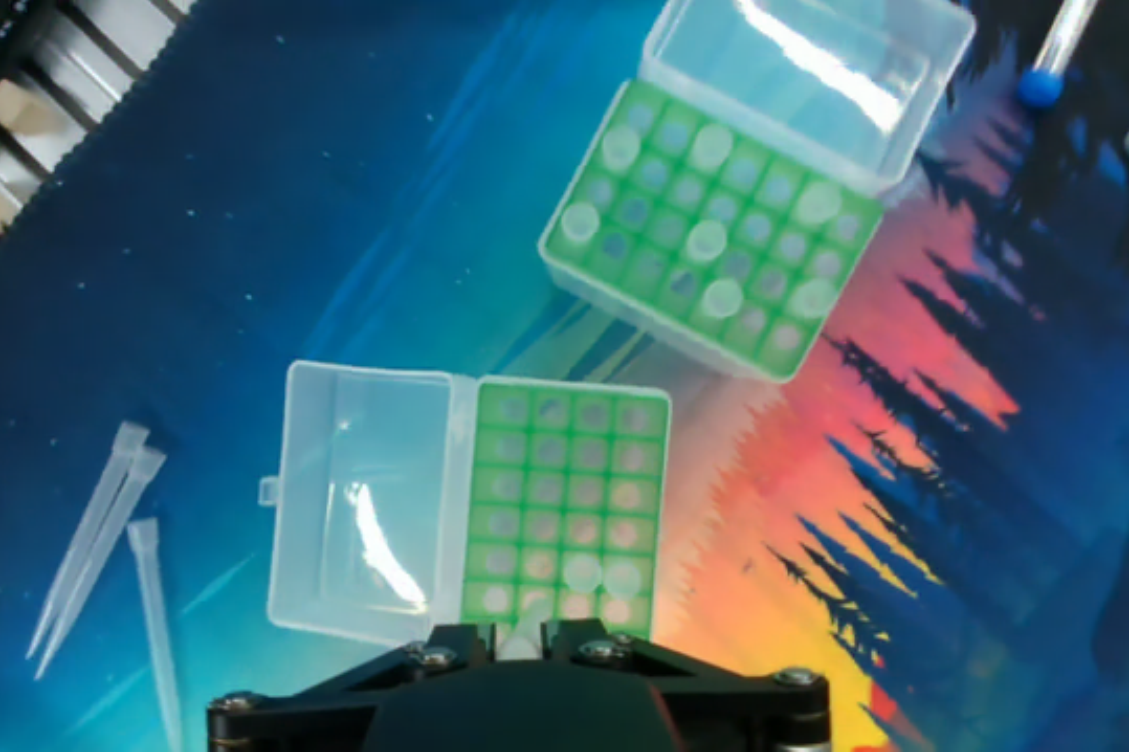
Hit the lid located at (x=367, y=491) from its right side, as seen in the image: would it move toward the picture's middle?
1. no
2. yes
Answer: 1. no
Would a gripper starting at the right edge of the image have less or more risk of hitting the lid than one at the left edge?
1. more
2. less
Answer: 2. less
